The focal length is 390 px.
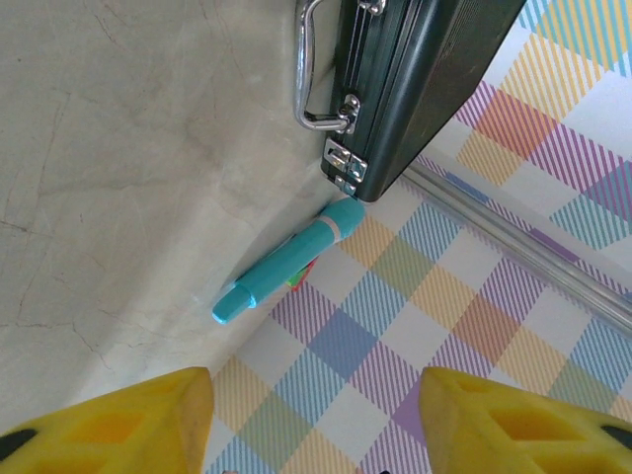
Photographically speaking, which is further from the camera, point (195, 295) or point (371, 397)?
point (371, 397)

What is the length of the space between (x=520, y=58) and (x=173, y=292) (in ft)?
1.514

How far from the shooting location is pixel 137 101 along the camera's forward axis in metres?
0.156

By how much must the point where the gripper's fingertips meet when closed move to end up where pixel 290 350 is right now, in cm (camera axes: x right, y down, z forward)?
(-3.4, 15.4, 56.5)

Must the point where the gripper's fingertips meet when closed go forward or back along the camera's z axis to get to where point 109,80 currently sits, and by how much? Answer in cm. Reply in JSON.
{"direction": "forward", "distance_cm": 4.7}

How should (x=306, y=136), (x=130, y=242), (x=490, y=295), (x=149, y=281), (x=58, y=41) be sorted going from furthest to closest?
(x=490, y=295) → (x=306, y=136) → (x=149, y=281) → (x=130, y=242) → (x=58, y=41)

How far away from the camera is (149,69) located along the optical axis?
0.495 feet

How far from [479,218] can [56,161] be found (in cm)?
69.7

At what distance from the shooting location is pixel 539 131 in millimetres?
513

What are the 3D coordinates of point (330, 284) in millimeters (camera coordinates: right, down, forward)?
(36, 83, 696)

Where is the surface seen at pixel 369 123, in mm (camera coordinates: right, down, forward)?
(42, -80, 273)

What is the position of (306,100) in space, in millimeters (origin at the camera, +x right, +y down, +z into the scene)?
(-2, -88, 248)

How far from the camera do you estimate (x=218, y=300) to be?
0.385m

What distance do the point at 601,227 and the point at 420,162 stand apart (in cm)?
30.8

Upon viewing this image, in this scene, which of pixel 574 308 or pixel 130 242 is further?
pixel 574 308

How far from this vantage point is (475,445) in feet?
0.197

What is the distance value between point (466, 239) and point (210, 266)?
0.548m

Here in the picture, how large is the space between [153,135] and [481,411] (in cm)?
16.6

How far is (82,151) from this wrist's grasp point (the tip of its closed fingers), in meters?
0.126

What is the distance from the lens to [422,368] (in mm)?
85

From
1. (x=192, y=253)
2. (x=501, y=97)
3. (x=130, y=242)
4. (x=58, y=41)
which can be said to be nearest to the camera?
(x=58, y=41)

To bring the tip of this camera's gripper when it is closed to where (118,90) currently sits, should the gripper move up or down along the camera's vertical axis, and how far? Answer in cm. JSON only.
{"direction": "up", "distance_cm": 9.1}

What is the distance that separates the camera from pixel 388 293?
2.264 ft

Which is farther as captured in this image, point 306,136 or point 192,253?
point 306,136

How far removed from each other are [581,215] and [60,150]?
0.662 metres

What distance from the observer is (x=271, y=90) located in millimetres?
229

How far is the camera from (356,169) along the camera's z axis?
31.8 centimetres
